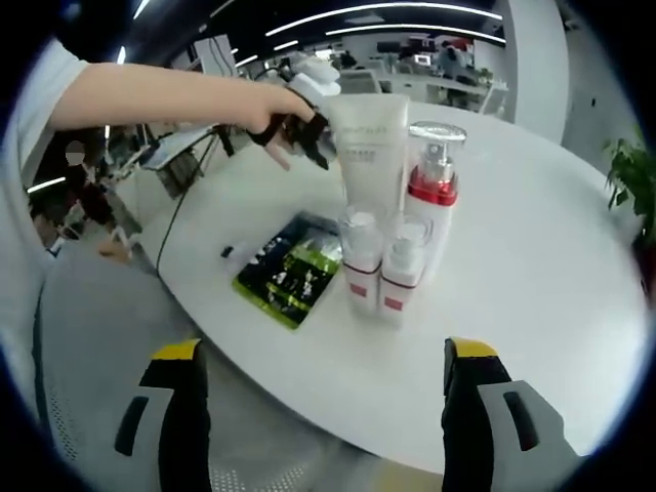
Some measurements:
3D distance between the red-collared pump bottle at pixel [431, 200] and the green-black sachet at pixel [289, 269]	18.7 cm
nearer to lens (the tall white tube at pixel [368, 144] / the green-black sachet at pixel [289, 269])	the tall white tube
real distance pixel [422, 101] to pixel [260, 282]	239.8 cm
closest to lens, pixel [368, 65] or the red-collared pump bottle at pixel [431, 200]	the red-collared pump bottle at pixel [431, 200]
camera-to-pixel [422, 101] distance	171.7 cm
